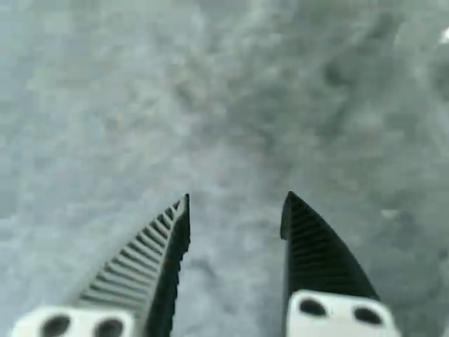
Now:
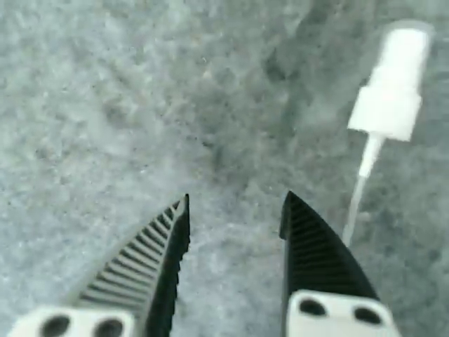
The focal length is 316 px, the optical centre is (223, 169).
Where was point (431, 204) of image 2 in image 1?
[447, 208]
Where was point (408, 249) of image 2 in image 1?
[421, 246]
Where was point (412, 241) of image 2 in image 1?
[426, 239]
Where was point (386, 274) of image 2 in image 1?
[399, 267]
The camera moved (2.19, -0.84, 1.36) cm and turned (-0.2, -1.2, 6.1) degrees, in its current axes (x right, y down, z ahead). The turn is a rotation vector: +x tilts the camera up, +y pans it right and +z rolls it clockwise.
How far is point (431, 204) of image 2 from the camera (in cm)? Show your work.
Match in image 1: (447, 208)
Lens distortion: small
With the camera's turn undone = (447, 208) rotated by (0.2, 1.2, -6.1) degrees = (460, 183)
Shift in x = 460 - 431 = 29 px
Pixels from centre = 460 - 223 = 237 px
Depth = (focal length * move right - pixels from centre * move ahead) / shift = (316 * 2.19 - 237 * 1.36) / 29 = (692.04 - 322.32) / 29 = 369.72 / 29 = 12.7 cm
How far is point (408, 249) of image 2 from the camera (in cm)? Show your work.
Match in image 1: (421, 246)
Lens distortion: small
With the camera's turn undone = (421, 246) rotated by (0.2, 1.2, -6.1) degrees = (437, 224)
Shift in x = 437 - 408 = 29 px
Pixels from centre = 437 - 223 = 214 px
Depth = (focal length * move right - pixels from centre * move ahead) / shift = (316 * 2.19 - 214 * 1.36) / 29 = (692.04 - 291.04) / 29 = 401 / 29 = 13.8 cm
